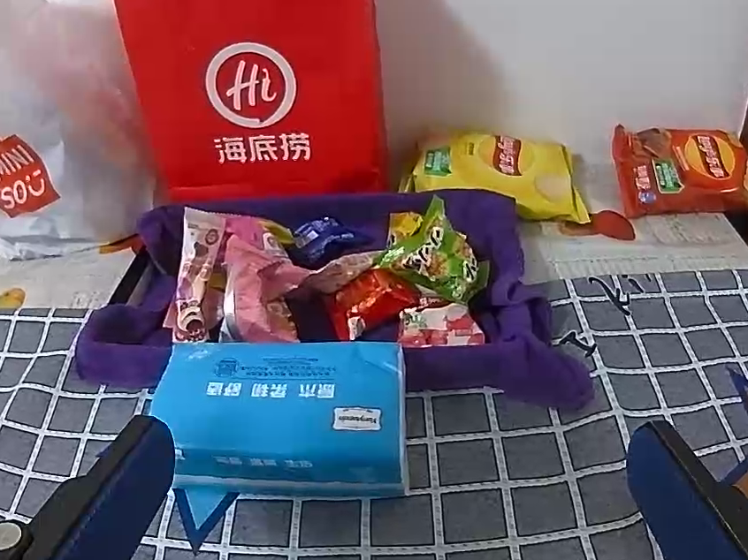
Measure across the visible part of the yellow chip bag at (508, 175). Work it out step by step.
True span ≈ 16.1 cm
Edges: (418, 163), (574, 185)
Apparent span = √((574 − 418)² + (185 − 163)²) = 158 px
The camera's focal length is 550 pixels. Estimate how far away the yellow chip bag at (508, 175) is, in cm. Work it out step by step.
Depth = focal length × true span / apparent span = 550 × 16.1 / 158 = 56.0 cm
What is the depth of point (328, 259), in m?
0.494
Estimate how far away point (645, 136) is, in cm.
56.5
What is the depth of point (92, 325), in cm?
38.0
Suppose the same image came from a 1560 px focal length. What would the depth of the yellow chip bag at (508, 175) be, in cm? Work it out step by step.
Depth = focal length × true span / apparent span = 1560 × 16.1 / 158 = 159.0 cm
